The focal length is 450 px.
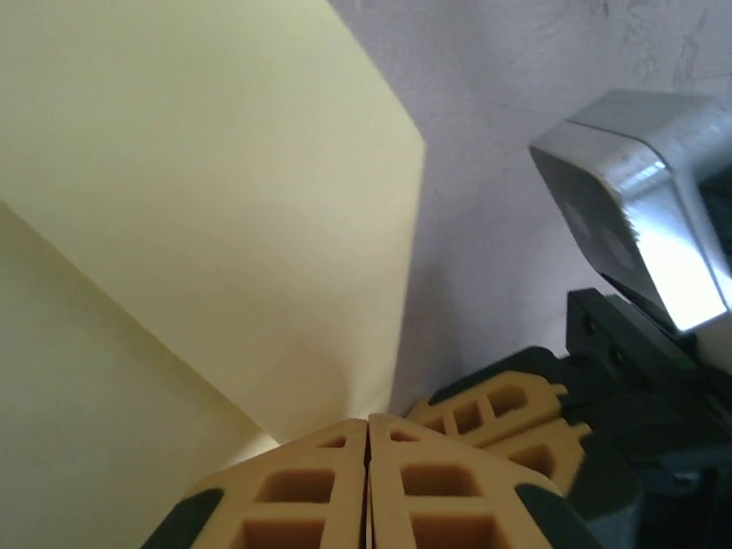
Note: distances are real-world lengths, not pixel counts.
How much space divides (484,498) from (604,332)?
0.085 meters

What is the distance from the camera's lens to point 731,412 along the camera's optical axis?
0.098 m

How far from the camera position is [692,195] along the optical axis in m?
0.070

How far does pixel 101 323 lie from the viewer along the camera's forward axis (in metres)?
0.071

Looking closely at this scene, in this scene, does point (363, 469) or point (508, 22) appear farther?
point (508, 22)

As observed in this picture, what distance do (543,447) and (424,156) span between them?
8.0 centimetres

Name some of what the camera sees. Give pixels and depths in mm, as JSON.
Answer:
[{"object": "paper", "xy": [206, 206], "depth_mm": 81}]

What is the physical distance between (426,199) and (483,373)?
5.5 cm

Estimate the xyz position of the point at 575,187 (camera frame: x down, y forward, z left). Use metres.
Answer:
(-0.017, 0.091, -0.044)

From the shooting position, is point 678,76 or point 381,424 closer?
point 381,424

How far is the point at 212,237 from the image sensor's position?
0.272ft

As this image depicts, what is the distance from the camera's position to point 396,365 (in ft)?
0.421

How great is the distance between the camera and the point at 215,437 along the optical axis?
0.090 metres

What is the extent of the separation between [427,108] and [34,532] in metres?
0.121

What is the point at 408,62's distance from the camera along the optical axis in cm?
11.3

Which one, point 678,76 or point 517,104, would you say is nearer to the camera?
point 517,104

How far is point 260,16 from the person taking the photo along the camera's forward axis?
8.2 cm

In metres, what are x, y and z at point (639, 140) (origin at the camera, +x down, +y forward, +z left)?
(-0.022, 0.075, -0.047)
